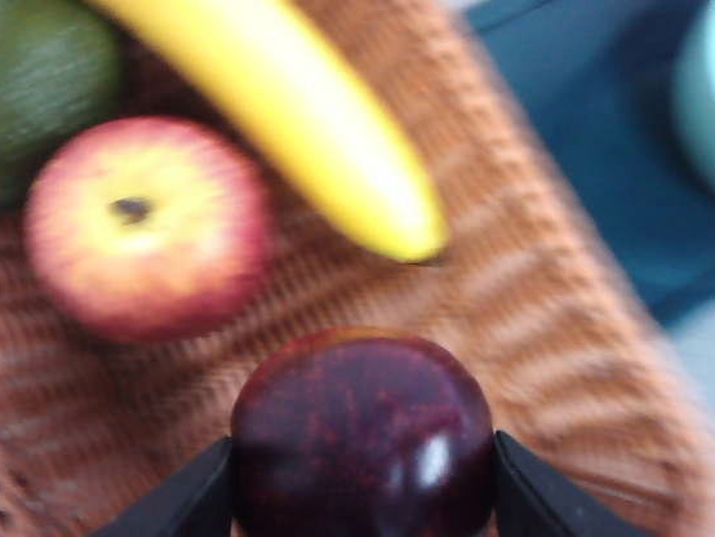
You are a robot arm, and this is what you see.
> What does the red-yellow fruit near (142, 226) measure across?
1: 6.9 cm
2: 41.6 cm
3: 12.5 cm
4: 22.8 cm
1
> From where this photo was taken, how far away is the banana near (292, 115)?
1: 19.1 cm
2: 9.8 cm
1
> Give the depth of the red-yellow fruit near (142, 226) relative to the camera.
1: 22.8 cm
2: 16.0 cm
2
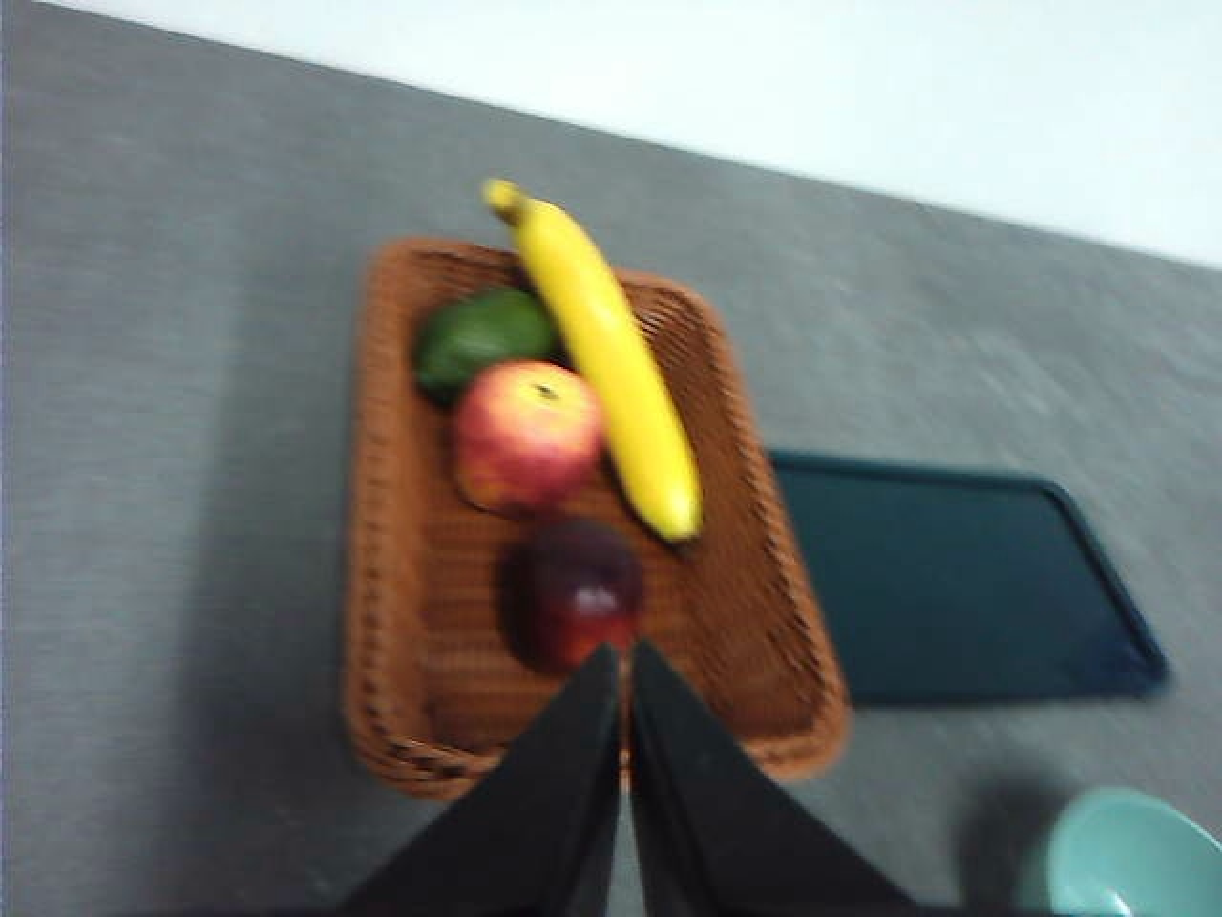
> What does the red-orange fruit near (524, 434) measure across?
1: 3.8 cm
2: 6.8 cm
2
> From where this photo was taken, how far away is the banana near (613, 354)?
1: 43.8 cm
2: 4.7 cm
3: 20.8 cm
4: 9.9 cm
1
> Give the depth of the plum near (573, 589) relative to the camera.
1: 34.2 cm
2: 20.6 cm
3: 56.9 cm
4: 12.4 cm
1
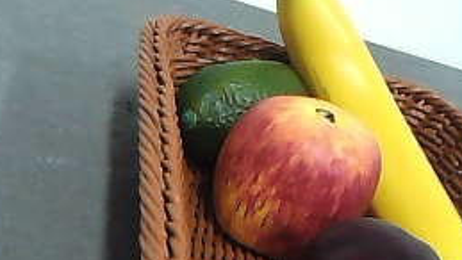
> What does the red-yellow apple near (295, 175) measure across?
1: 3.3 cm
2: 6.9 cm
2
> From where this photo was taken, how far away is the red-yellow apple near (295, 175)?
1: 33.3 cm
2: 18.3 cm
1
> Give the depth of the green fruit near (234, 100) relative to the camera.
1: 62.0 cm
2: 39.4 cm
2
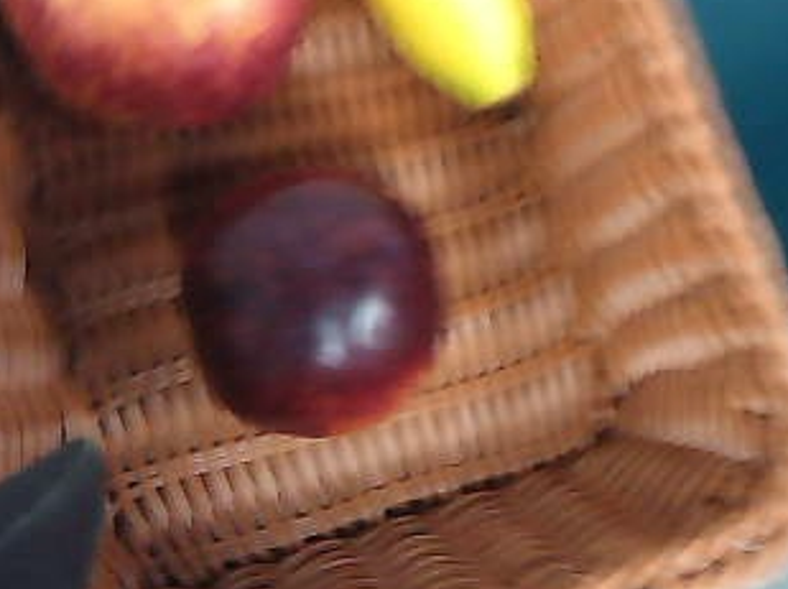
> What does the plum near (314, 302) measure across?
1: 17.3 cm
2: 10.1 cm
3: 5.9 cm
3
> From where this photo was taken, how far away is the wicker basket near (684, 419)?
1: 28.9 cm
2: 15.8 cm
1
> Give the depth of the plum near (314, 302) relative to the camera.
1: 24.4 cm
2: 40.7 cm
1
